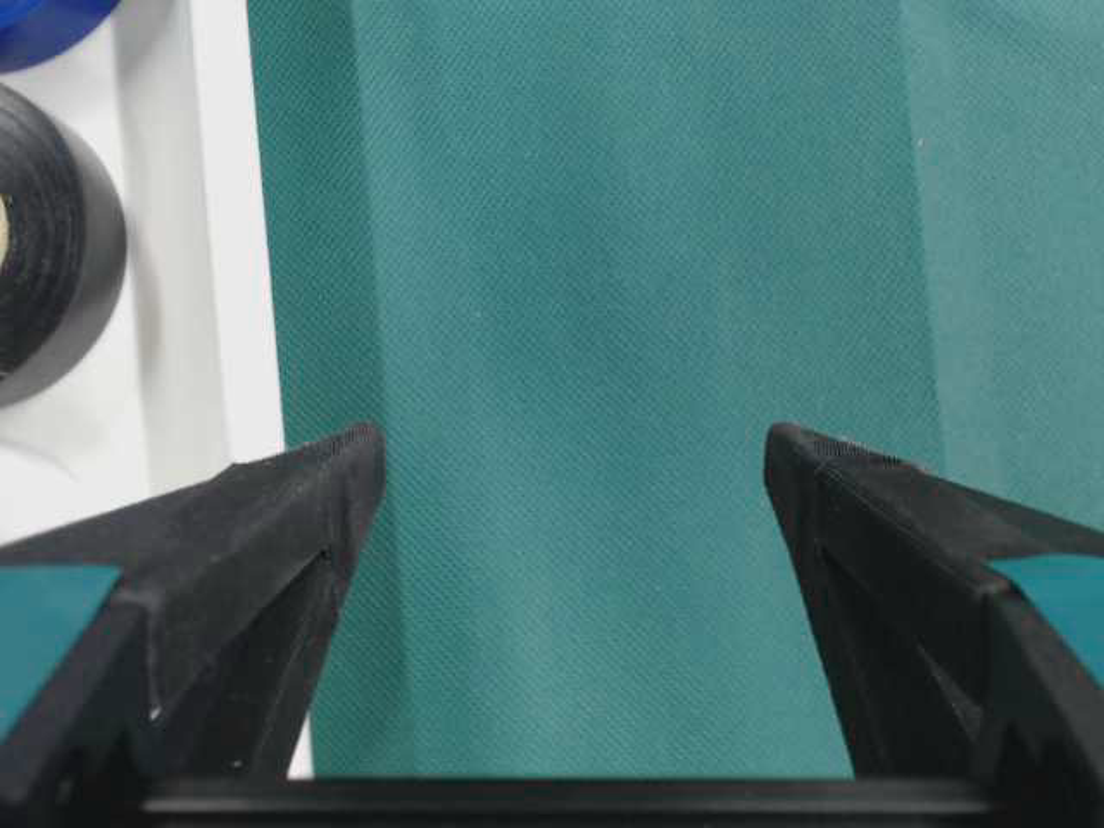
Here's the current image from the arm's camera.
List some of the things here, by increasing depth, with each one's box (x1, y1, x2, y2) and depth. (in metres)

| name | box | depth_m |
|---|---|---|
| black tape roll | [0, 85, 126, 405] | 0.220 |
| white tray | [0, 0, 283, 543] | 0.237 |

